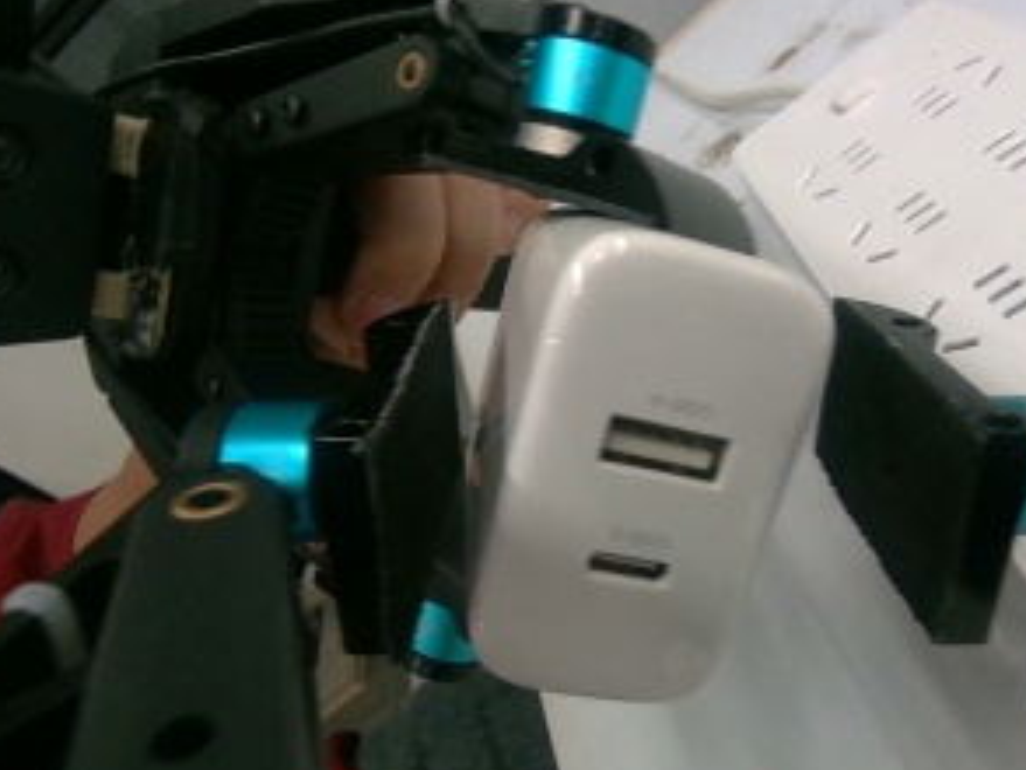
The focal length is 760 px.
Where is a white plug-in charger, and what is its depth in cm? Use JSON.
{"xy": [660, 341], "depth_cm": 8.5}
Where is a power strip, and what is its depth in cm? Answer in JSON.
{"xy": [1020, 197], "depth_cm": 17.6}
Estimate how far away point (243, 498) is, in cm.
7.0
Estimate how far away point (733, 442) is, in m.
0.088
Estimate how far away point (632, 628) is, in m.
0.095
